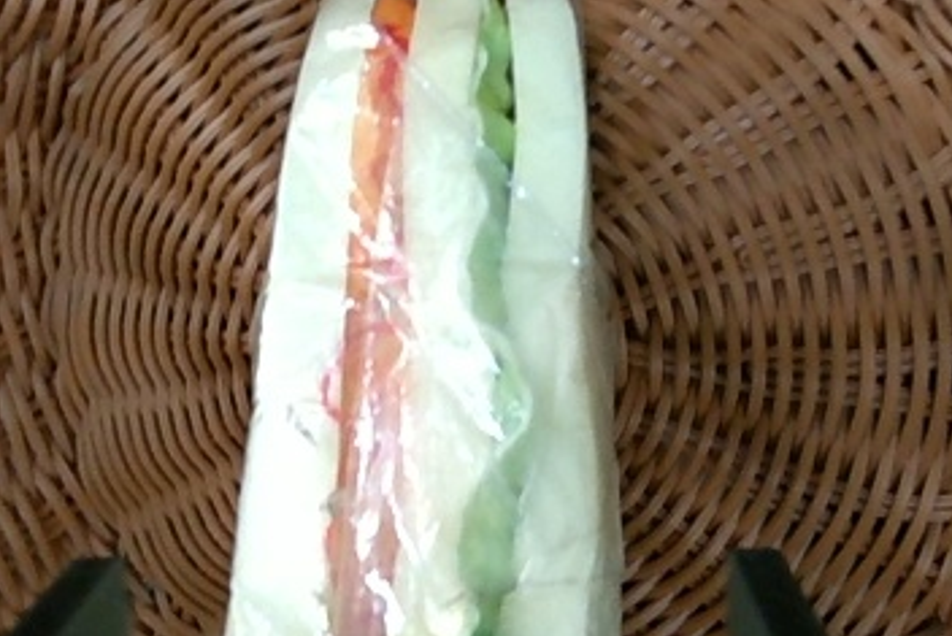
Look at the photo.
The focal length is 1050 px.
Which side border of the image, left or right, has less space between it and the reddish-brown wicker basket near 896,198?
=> right
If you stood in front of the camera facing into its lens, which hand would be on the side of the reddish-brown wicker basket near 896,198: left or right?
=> left
